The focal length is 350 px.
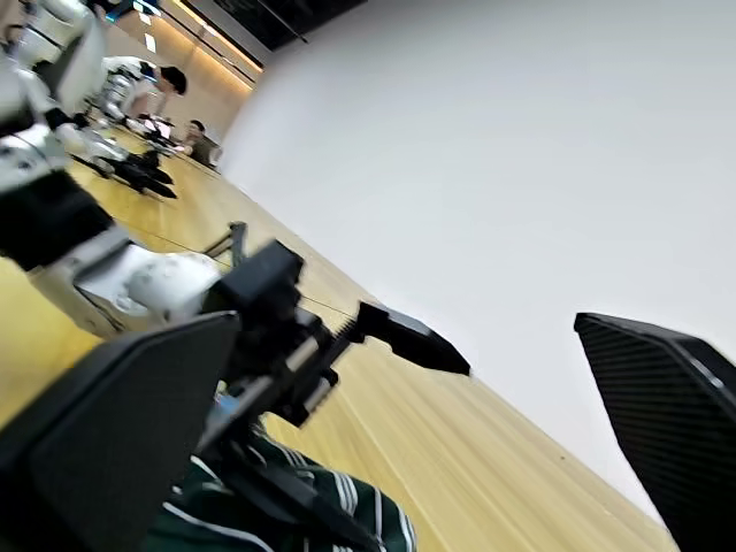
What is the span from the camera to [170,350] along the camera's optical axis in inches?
2.48

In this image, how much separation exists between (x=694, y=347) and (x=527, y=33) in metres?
1.336

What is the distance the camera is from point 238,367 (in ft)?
0.666

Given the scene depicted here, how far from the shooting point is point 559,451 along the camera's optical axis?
2.119 ft

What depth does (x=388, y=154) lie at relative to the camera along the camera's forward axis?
1319 mm

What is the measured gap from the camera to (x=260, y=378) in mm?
200

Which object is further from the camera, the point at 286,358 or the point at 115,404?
the point at 286,358

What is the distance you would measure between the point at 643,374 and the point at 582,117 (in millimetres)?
1033

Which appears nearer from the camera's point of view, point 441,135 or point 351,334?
point 351,334

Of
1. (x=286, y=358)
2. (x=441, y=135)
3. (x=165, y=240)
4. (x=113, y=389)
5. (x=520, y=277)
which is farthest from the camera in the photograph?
(x=441, y=135)

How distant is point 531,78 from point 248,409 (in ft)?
3.849

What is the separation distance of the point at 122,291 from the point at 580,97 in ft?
3.538

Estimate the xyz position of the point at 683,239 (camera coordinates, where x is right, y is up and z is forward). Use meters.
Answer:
(0.589, 0.110, 0.666)

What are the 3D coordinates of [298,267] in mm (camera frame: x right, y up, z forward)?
(-49, 19, 221)

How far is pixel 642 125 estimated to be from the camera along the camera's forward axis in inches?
30.78

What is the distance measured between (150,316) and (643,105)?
3.437ft

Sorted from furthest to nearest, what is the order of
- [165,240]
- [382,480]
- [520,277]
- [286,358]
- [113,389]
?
1. [520,277]
2. [165,240]
3. [382,480]
4. [286,358]
5. [113,389]

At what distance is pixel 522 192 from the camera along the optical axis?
0.909 meters

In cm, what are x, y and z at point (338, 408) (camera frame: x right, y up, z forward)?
(-4.4, -13.1, 41.0)

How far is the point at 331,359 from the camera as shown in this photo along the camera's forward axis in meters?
0.234

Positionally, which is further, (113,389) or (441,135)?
(441,135)

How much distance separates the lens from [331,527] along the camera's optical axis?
6.83 inches

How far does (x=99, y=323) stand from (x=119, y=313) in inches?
1.05
